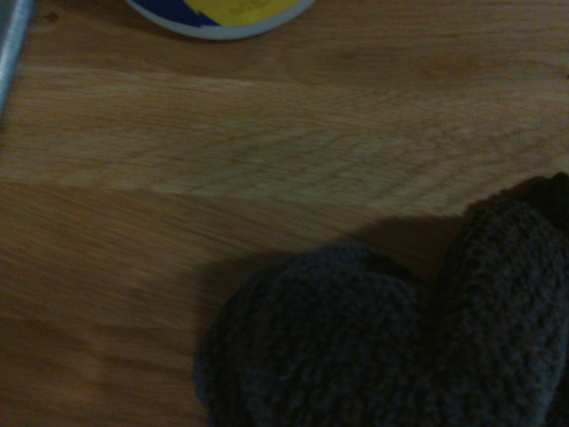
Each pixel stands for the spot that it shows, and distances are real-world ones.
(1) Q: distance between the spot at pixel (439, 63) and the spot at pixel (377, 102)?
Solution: roughly 1.3 inches
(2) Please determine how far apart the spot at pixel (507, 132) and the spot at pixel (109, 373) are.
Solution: roughly 7.2 inches
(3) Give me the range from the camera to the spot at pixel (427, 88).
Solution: roughly 9.1 inches
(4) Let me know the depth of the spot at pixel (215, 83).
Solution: roughly 9.1 inches
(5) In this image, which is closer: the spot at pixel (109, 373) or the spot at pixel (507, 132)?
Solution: the spot at pixel (109, 373)
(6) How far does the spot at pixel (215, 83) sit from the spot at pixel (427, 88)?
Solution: roughly 3.6 inches
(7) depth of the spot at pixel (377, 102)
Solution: roughly 9.0 inches
